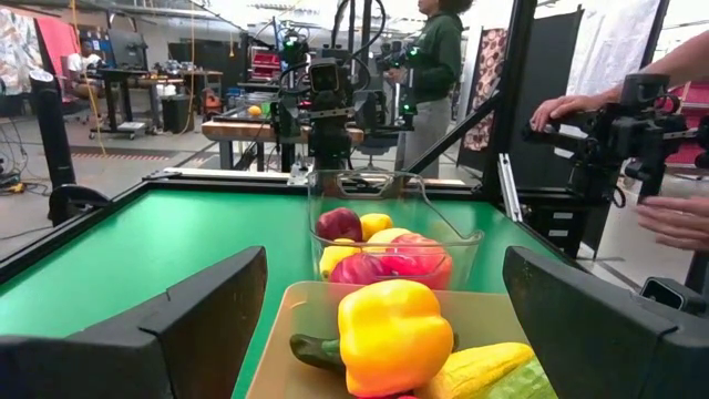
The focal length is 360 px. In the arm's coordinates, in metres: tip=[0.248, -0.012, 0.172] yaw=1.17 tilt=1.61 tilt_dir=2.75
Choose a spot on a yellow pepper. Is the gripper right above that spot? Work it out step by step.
Yellow pepper: at (394, 330)
Where the gripper would land: below the picture
Error right in the picture ≈ 0.019 m
Error up in the picture ≈ 0.103 m
Picture right, in the arm's axes = (cos(yaw), sin(yaw)) = (cos(1.17), sin(1.17)) = (0.390, 0.921)
Picture up, in the arm's axes = (-sin(yaw), cos(yaw)) = (-0.921, 0.390)
Move = error right × picture right + error up × picture up = 0.019 × (0.390, 0.921) + 0.103 × (-0.921, 0.390) = (-0.087, 0.058) m
New position = tip + move = (0.248, -0.012) + (-0.087, 0.058) = (0.161, 0.046) m
Distance to move = √((-0.087)² + 0.058²) = 0.105 m
Lined up (within 0.02 m)? 0.105 ≥ 0.02, so no
